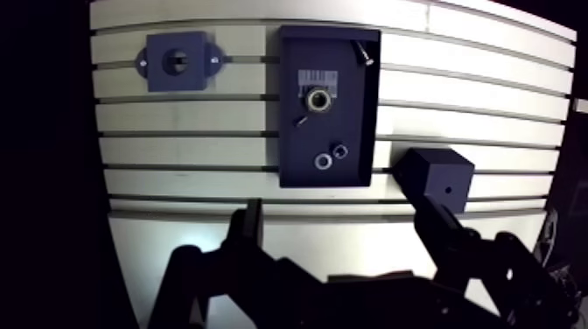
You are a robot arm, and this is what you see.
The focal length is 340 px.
Operator: What's the minimum gripper opening that fits around the tray, in inches? A rough figure will do. Number only.
Robot: 5
Operator: distance from camera to the table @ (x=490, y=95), in inches? A rough figure will do. Number only.
Robot: 17
Operator: Depth-wise, the screw or the tray: which comes first?
Robot: screw
